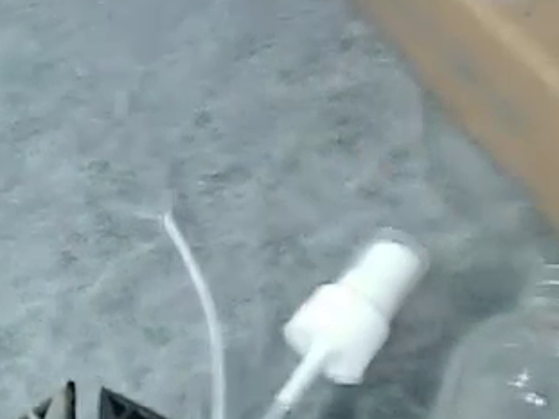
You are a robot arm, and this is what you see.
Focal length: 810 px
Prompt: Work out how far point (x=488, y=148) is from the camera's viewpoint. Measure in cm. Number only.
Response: 27

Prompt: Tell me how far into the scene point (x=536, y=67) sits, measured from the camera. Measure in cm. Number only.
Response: 22

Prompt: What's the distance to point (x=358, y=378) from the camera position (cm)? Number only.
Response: 22

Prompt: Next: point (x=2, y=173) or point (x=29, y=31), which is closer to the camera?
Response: point (x=2, y=173)

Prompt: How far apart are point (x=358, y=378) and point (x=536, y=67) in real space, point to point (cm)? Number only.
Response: 9

